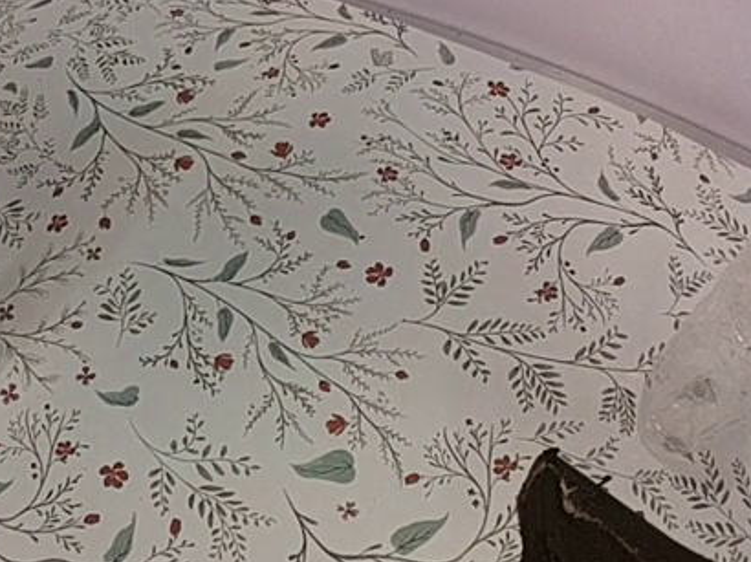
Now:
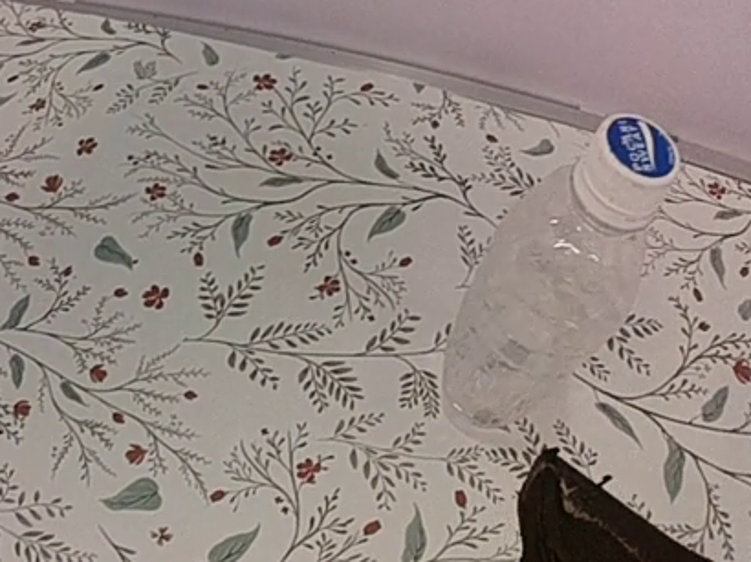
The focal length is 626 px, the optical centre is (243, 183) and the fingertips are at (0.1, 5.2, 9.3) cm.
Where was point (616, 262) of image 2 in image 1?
out of view
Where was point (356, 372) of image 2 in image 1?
[563, 378]
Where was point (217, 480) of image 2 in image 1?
[414, 463]
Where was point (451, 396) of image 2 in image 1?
[647, 417]
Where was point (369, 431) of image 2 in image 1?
[567, 437]
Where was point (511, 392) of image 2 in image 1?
[701, 423]
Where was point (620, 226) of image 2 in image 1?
out of view
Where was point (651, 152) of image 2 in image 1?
out of view
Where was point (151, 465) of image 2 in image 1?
[350, 438]
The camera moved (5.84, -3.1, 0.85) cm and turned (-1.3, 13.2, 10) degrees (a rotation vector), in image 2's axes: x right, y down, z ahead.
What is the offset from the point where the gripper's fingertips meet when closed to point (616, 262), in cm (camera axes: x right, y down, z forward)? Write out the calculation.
Same point in image 1: out of view, so can't triangulate
Depth by eye ≈ 18.4 cm
Right of the camera ≈ 12.6 cm
Down from the camera ≈ 2.7 cm
Offset = (right, down, depth) - fingertips = (12.6, 2.7, 18.4) - (0.1, 5.2, 9.3) = (12.5, -2.5, 9.1) cm
Between the fingers? no
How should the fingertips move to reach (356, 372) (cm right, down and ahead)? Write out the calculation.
Same point in image 1: (563, 378)
Lens distortion: too large to triangulate
Depth by eye ≈ 34.3 cm
Right of the camera ≈ 6.4 cm
Down from the camera ≈ 10.9 cm
Offset = (right, down, depth) - fingertips = (6.4, 10.9, 34.3) - (0.1, 5.2, 9.3) = (6.3, 5.7, 25.0) cm
Between the fingers? no
